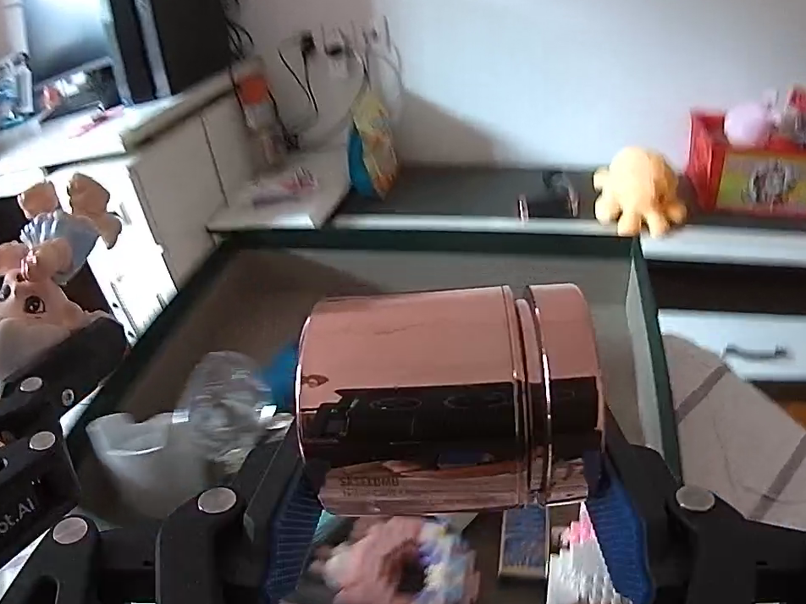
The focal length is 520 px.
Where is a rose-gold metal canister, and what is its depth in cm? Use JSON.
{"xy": [430, 399], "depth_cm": 9.0}
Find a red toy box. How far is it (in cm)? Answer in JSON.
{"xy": [779, 178], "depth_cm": 94.7}
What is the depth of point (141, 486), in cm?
19.5
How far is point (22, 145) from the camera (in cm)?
105.5
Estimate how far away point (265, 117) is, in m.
1.218
